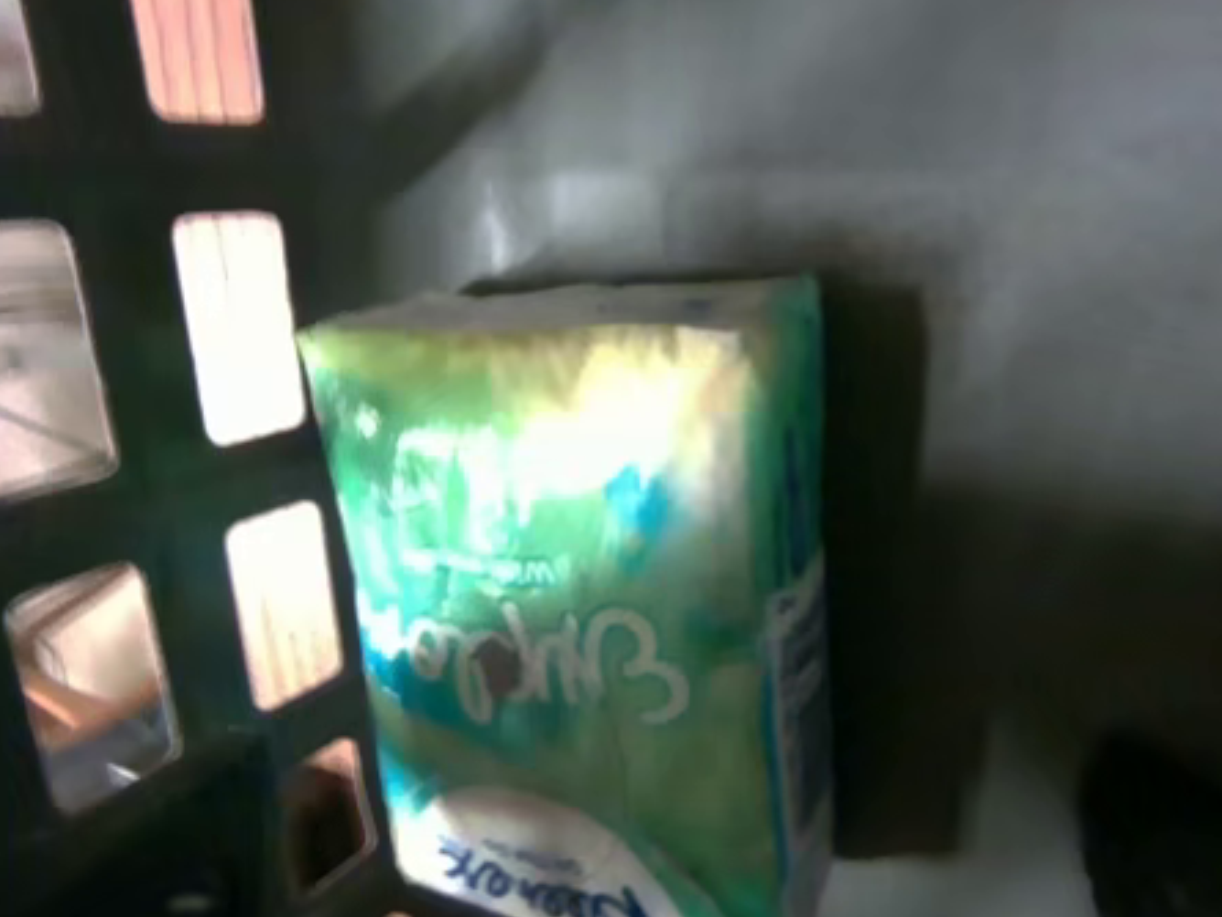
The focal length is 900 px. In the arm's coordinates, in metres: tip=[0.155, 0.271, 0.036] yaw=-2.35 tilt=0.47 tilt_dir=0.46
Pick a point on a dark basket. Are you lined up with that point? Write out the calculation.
Dark basket: pixel (91, 523)
Where the gripper would land: (665, 783)
Error right in the picture ≈ -0.056 m
Error up in the picture ≈ 0.027 m
Picture right, in the arm's axes = (cos(yaw), sin(yaw)) = (cos(-2.35), sin(-2.35)) = (-0.703, -0.711)
Picture up, in the arm's axes = (-sin(yaw), cos(yaw)) = (0.711, -0.703)
Move = error right × picture right + error up × picture up = -0.056 × (-0.703, -0.711) + 0.027 × (0.711, -0.703) = (0.059, 0.021) m
Target = tip + move = (0.155, 0.271) + (0.059, 0.021) = (0.214, 0.292) m
Length of the move = √(0.059² + 0.021²) = 0.063 m
Lined up (within 0.02 m)? 0.063 ≥ 0.02, so no
